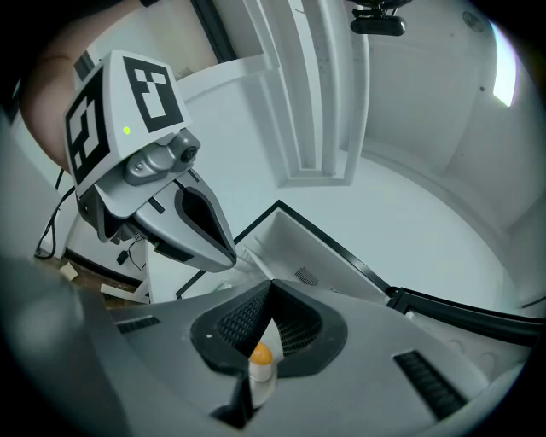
Prompt: I'd like to know the distance between the point at (x=257, y=148) and the point at (x=391, y=220). In inches, please. Roughly is fine.
Response: Around 46 inches

Prompt: Which is closest to the camera between the point at (x=379, y=212) and the point at (x=254, y=245)?
Response: The point at (x=254, y=245)

Prompt: Along the viewing direction, how far away is the point at (x=300, y=253)? In inches, please. Roughly is fine.
Response: Around 20 inches

